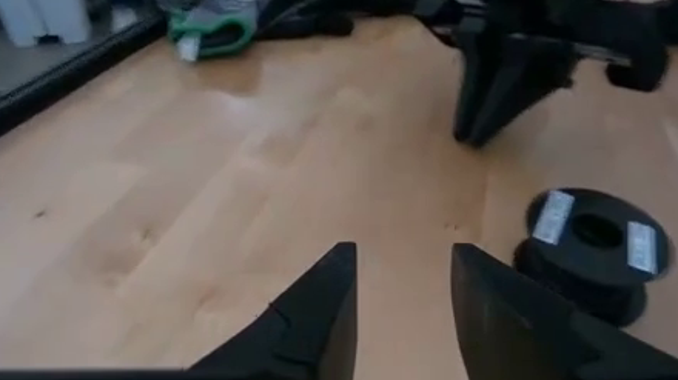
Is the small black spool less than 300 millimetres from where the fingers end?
Yes

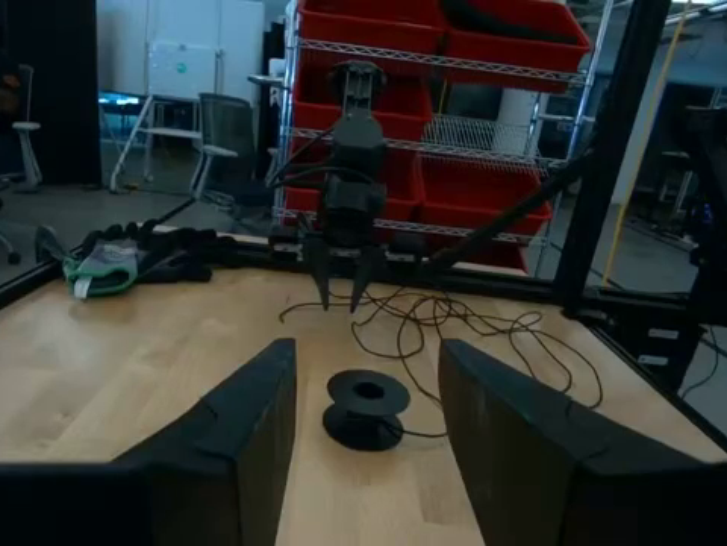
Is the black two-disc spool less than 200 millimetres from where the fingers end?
No

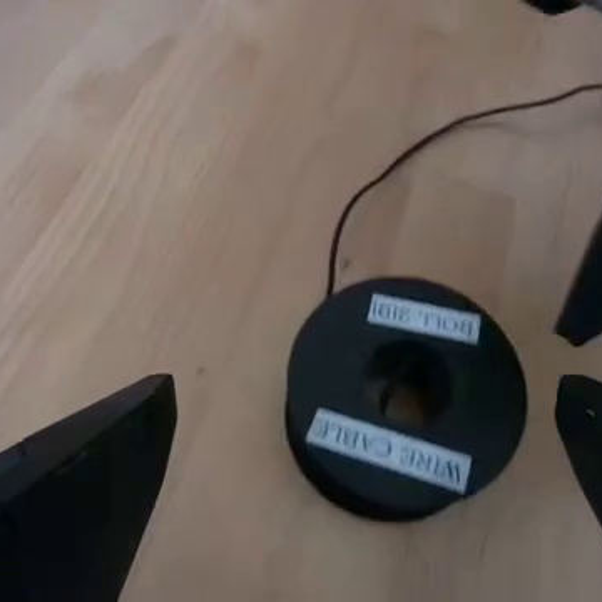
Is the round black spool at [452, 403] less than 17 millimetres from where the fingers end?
No

